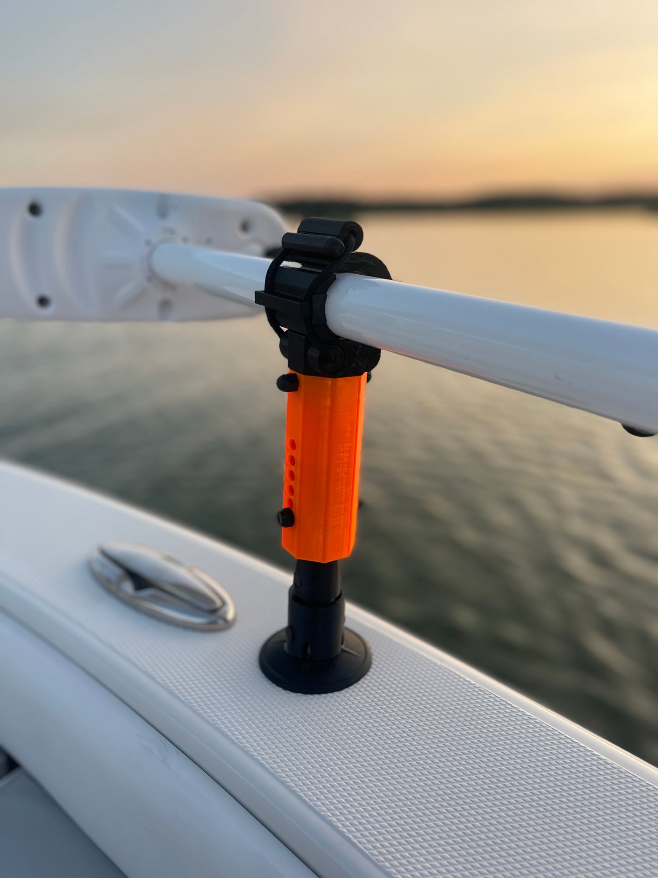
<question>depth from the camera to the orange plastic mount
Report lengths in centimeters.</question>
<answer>49.0</answer>
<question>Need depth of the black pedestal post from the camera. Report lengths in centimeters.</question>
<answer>54.1</answer>
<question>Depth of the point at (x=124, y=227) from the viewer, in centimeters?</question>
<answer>70.6</answer>
